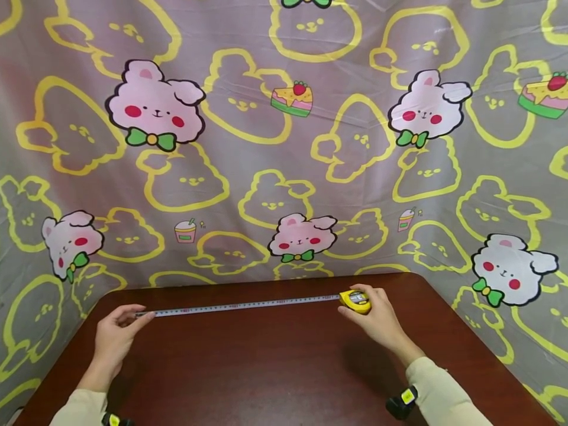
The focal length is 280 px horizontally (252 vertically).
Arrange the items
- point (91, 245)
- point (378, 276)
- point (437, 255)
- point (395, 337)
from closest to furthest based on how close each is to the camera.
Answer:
point (395, 337), point (91, 245), point (437, 255), point (378, 276)

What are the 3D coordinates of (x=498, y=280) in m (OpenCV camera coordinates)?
(0.486, 0.169, 0.644)

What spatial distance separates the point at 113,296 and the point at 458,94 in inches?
43.34

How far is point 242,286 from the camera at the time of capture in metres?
0.89

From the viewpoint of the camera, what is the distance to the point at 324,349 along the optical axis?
25.52 inches

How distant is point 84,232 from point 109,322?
320 mm

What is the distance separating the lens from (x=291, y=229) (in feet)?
2.53

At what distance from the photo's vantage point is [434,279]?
34.10 inches

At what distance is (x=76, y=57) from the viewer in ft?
1.65

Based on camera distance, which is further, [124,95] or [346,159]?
[346,159]

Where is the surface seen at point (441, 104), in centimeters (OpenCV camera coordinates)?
(38.1, -29.2, 68.4)

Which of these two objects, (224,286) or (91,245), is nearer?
(91,245)

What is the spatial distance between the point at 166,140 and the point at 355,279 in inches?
28.93

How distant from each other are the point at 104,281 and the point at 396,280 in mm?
912

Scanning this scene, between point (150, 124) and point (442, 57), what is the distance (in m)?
0.66

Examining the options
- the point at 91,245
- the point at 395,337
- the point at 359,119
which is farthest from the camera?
the point at 91,245

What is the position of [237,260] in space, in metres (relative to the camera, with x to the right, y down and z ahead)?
(-0.136, 0.152, 0.806)

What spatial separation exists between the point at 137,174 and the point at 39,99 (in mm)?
233

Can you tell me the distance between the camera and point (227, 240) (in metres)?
0.77

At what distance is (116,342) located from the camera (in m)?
0.49

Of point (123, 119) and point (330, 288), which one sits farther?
point (330, 288)

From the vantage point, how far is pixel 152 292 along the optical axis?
2.742 feet

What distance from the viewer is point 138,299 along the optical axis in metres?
0.83
